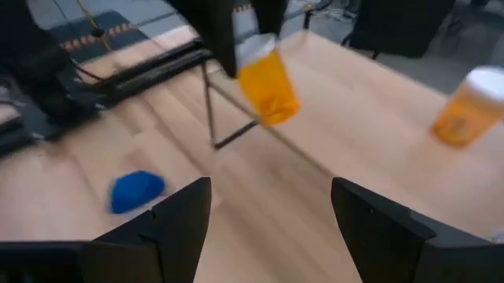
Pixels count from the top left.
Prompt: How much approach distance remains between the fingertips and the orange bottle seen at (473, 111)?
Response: About 5.1 in.

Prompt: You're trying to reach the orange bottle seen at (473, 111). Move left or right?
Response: Right.

